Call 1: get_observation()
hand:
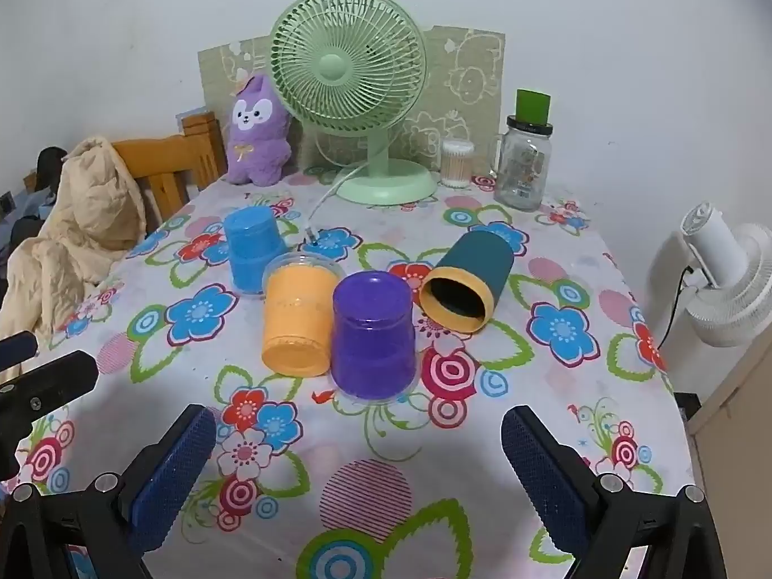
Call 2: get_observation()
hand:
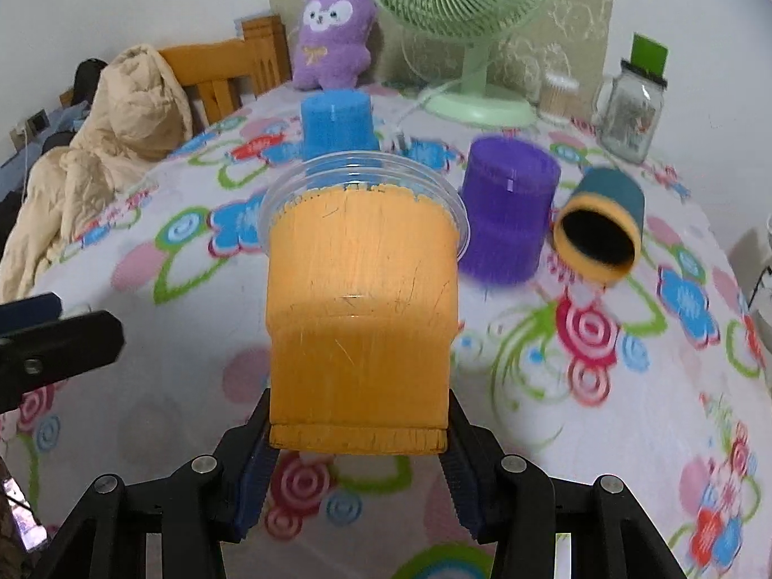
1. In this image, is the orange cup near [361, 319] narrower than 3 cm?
No.
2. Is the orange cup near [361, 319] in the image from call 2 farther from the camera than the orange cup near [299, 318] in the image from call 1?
No.
